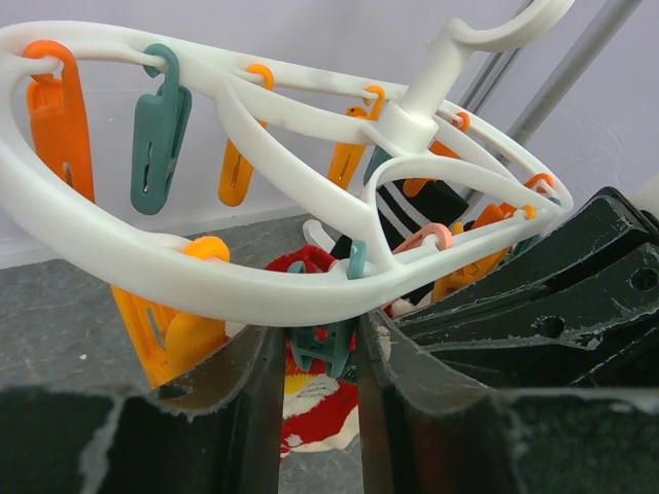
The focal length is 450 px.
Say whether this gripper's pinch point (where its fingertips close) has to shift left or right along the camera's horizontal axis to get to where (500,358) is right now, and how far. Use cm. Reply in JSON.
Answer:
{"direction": "right", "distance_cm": 6.7}

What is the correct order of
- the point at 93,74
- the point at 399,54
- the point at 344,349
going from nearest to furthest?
1. the point at 344,349
2. the point at 93,74
3. the point at 399,54

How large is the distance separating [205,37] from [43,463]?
53.0 centimetres

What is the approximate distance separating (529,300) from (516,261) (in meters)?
0.017

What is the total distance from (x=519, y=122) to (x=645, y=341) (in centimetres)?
64.0

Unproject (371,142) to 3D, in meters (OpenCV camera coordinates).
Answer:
(0.017, -0.043, 0.185)

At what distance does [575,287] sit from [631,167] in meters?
0.575

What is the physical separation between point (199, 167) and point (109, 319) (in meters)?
0.235

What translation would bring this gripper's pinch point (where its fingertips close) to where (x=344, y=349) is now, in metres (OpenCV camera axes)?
(0.008, 0.016, 0.002)

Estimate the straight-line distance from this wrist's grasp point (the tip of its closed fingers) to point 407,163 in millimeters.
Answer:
66

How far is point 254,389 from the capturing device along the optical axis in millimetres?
76

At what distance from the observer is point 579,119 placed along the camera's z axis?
0.657m

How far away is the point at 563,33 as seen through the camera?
0.650 metres

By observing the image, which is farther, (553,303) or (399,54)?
(399,54)

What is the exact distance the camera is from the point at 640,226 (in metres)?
0.157

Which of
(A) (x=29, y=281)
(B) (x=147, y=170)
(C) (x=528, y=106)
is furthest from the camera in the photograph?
(C) (x=528, y=106)

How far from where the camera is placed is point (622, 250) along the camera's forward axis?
0.521 feet

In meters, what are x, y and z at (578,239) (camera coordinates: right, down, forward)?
(0.093, -0.003, 0.166)

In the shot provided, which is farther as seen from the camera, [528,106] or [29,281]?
[528,106]

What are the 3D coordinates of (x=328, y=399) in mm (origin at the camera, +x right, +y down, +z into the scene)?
(0, 72, 210)

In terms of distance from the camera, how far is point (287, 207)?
30.87 inches

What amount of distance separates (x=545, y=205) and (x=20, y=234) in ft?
2.014

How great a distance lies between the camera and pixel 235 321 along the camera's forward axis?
0.325 ft

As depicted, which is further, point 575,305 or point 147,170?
point 147,170

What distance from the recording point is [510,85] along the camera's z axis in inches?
28.87

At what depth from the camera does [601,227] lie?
162 millimetres

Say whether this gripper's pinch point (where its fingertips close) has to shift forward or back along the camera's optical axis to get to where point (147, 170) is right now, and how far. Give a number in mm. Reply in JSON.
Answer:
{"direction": "forward", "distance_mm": 28}
